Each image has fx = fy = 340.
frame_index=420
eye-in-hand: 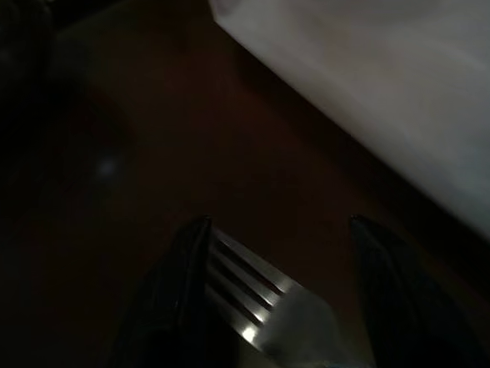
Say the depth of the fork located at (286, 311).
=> 10.3 centimeters from the camera.
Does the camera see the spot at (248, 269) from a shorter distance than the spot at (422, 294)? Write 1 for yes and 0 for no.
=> 0
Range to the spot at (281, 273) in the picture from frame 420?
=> 10.9 centimeters from the camera.
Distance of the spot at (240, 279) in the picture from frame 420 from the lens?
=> About 11.1 centimeters from the camera.
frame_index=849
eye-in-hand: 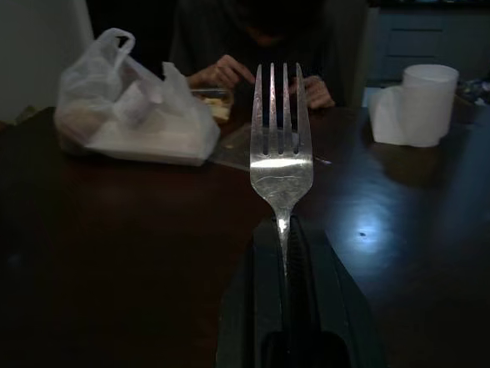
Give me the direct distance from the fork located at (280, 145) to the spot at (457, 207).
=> I'd say 33.7 centimeters.
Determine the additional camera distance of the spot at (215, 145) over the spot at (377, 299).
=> Just about 26.6 centimeters.
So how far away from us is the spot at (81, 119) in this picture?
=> Its depth is about 46.4 centimeters.
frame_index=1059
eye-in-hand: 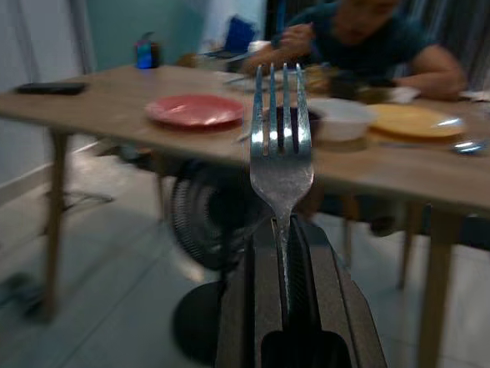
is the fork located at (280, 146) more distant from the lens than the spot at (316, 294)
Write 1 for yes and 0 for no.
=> 1
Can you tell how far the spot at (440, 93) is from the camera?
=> Roughly 91.9 centimeters.
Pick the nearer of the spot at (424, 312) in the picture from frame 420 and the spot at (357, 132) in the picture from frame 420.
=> The spot at (424, 312) in the picture from frame 420 sits closer.
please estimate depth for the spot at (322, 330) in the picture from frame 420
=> 10.0 centimeters.
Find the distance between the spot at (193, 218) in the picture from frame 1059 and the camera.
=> Looks like 86.1 centimeters.
